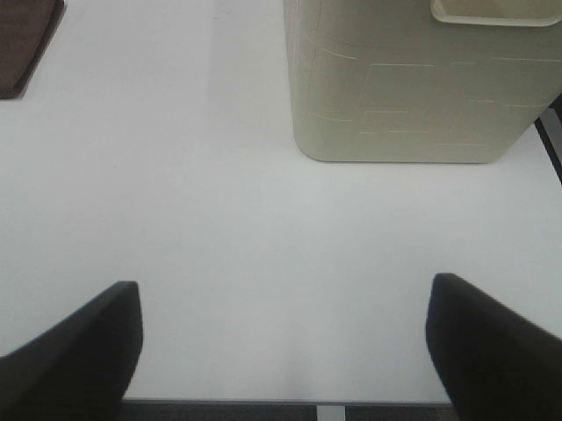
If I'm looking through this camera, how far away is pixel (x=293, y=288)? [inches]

Roughly 13.9in from the viewpoint.

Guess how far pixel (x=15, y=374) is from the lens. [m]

Depth: 0.075m.

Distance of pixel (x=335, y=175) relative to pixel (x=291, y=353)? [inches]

Around 6.7in, point to point.

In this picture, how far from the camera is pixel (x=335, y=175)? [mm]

That's 418mm.

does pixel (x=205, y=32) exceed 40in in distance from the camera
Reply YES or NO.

NO

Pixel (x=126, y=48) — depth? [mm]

Around 494mm.

